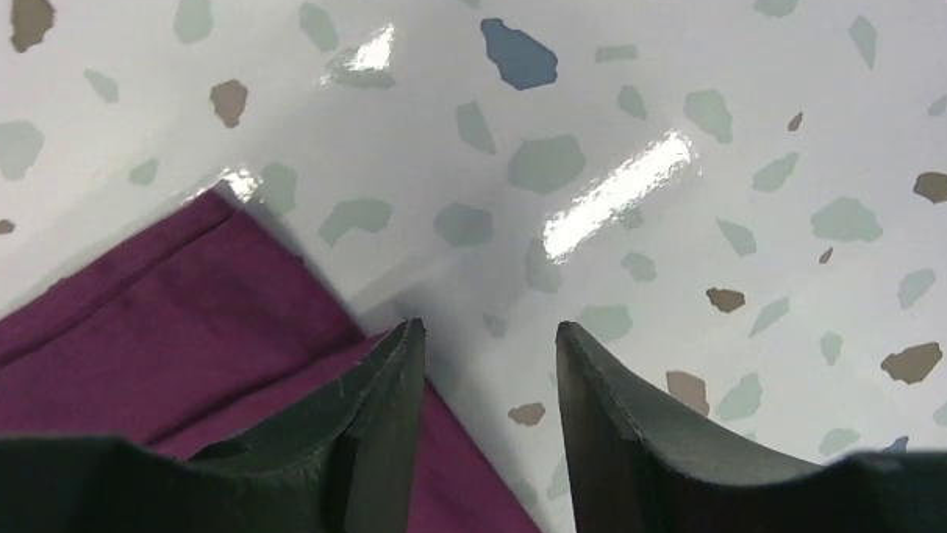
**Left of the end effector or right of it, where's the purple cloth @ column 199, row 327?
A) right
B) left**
B

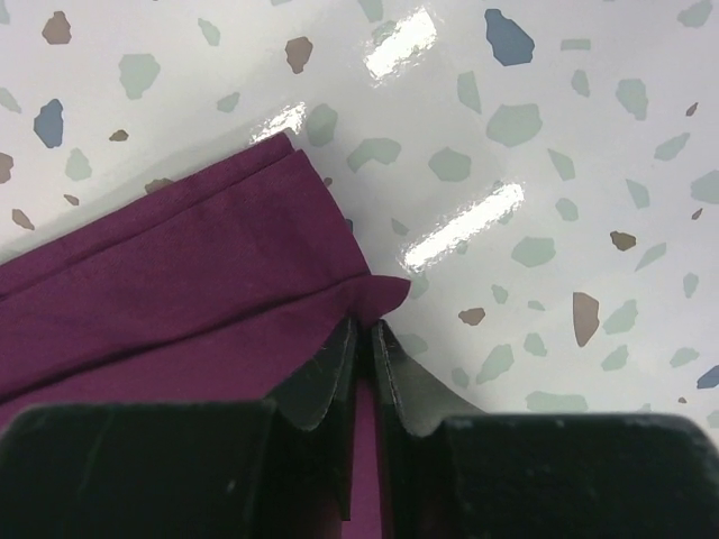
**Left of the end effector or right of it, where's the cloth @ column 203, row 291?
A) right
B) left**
B

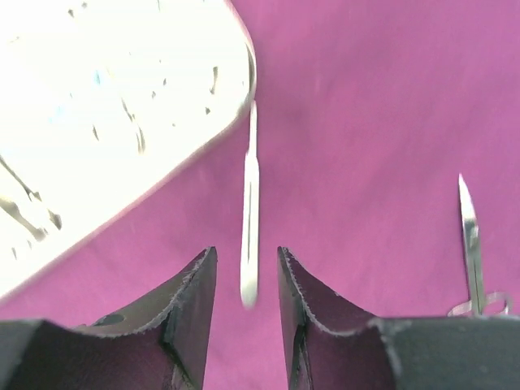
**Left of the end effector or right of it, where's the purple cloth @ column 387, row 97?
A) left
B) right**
B

